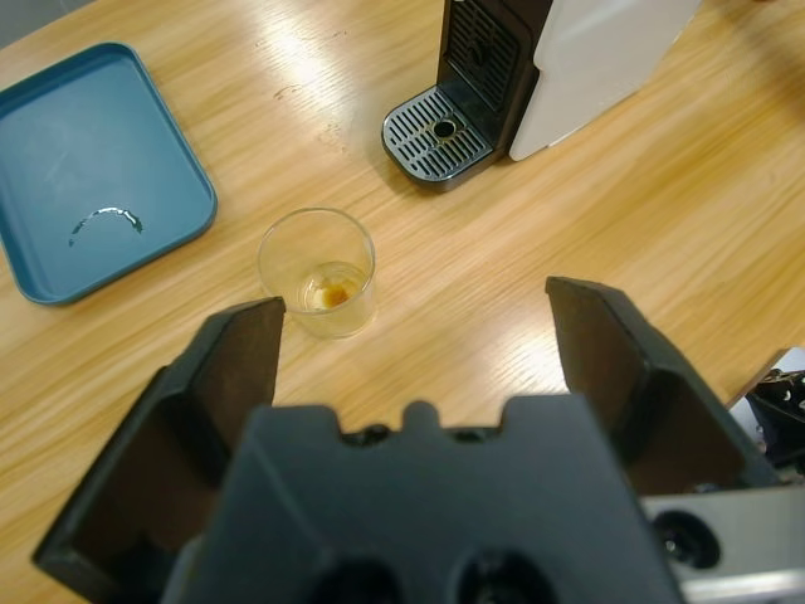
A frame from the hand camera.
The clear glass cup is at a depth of 30.3 centimetres.
